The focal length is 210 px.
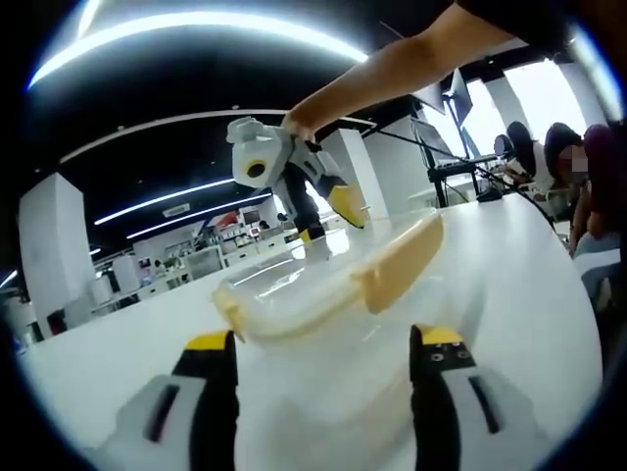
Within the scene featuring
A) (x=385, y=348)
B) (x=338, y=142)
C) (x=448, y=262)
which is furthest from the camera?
(x=338, y=142)

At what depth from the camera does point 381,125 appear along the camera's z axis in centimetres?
474.6

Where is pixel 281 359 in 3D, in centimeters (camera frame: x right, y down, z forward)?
(-3.3, 11.3, 16.1)

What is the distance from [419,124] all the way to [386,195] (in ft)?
14.742

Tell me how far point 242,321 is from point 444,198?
3.357 ft

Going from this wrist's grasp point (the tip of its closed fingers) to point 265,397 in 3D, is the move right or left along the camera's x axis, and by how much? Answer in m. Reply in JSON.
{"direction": "left", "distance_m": 0.036}

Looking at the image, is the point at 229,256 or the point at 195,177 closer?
the point at 229,256

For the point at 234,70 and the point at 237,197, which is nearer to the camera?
the point at 234,70

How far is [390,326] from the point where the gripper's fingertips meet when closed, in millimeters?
82

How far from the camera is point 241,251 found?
2569 millimetres

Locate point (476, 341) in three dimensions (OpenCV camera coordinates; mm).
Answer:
(108, 73, 96)

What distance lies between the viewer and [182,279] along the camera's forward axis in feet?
6.576

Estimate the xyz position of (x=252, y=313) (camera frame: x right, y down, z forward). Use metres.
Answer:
(-0.032, 0.038, 0.091)

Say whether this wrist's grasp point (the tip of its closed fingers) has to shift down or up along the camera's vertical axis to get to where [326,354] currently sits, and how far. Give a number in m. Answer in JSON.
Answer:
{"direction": "down", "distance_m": 0.050}

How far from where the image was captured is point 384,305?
0.096 m

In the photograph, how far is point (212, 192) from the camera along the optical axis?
5082mm

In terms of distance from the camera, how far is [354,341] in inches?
6.24

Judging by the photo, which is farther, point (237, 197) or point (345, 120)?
point (237, 197)

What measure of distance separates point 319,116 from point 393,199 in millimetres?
5084

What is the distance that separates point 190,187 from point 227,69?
337.9 cm

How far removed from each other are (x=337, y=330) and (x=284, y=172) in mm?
217

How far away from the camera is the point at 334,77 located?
8.539 feet

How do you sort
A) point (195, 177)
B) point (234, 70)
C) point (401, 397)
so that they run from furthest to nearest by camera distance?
point (195, 177) → point (234, 70) → point (401, 397)

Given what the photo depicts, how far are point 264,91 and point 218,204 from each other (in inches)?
144.39

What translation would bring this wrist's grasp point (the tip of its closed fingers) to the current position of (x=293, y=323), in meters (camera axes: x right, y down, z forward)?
(-0.008, -0.014, -0.044)

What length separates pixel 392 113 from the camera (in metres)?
4.397

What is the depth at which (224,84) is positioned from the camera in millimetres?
1969
